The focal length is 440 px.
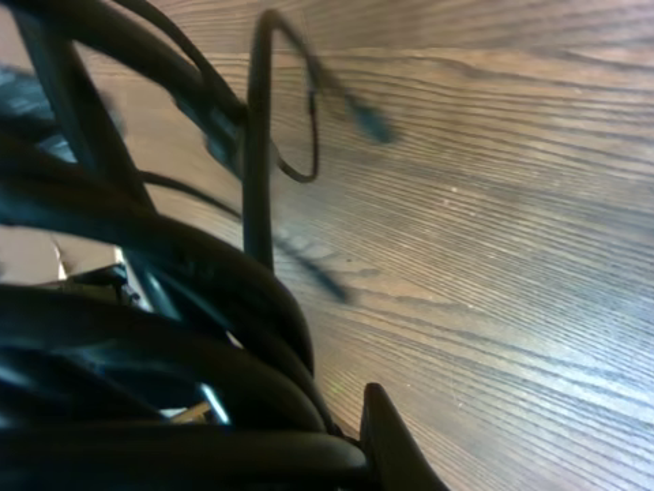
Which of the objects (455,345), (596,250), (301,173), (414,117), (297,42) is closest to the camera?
(596,250)

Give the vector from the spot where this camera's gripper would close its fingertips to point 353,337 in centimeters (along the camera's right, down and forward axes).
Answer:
(2.2, 4.9, 30.6)

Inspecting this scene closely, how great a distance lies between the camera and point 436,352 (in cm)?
33.2

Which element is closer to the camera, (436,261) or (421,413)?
(436,261)

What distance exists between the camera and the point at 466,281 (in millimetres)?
296

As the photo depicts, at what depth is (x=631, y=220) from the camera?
0.214 m

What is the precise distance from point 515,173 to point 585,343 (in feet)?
0.343

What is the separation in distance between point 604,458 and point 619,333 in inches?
3.27

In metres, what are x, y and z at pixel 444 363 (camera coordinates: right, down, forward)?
(0.089, 0.088, 0.329)

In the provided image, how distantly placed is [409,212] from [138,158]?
0.516 metres

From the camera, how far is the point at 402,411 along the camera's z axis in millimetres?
378

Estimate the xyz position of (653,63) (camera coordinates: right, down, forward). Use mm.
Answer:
(147, -82, 192)

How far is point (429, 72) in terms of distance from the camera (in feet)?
0.906

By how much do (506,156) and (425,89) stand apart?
0.069 metres

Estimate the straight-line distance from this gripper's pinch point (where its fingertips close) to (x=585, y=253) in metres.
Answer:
0.198

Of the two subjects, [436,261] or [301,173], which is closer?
[436,261]

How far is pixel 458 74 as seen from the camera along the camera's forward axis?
26.2 centimetres

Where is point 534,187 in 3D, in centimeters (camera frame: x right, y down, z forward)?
(11.8, -3.3, 24.5)

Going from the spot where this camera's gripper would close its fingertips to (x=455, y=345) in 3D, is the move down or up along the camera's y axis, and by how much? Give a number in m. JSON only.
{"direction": "down", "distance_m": 0.038}

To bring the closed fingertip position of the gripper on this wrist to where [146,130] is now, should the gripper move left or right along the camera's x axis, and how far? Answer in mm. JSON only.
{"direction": "left", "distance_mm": 258}

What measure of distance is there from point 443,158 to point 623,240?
0.373 ft

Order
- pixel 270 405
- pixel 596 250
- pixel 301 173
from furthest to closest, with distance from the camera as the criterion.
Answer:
pixel 301 173, pixel 596 250, pixel 270 405

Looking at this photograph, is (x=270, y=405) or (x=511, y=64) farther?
(x=511, y=64)

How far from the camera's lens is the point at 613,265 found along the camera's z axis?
8.89 inches

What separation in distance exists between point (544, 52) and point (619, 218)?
0.094 metres

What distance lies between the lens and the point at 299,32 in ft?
1.159

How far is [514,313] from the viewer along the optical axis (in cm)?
27.6
